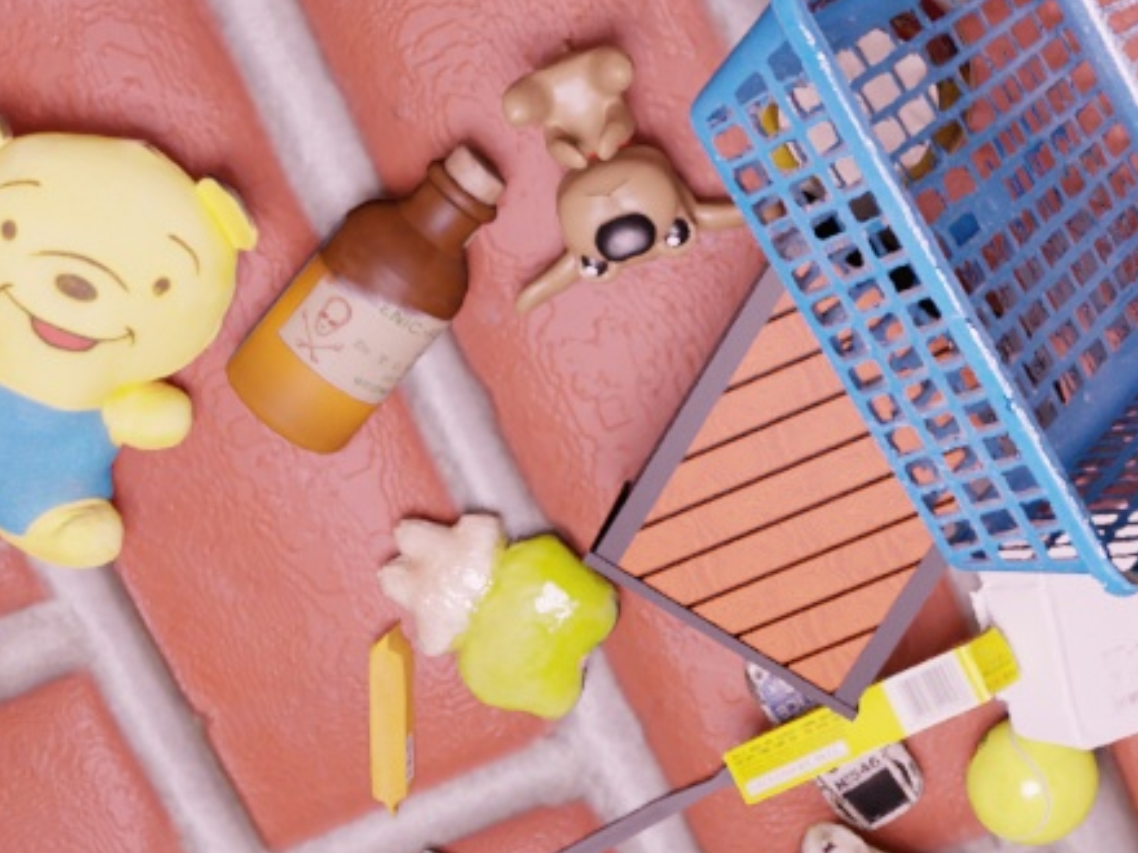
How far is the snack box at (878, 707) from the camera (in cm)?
112.9
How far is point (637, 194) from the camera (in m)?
1.03
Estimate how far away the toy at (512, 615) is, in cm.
117.2
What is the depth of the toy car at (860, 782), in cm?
118.7
